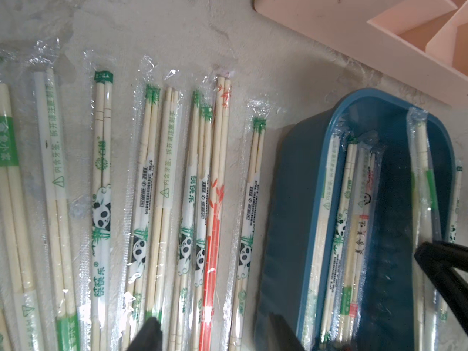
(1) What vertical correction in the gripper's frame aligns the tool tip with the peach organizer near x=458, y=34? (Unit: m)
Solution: Shift 0.107 metres up.
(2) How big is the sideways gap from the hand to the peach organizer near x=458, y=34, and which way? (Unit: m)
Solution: Probably 0.259 metres to the right.
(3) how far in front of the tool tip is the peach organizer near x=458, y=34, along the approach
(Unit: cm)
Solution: About 24.5 centimetres, forward only.
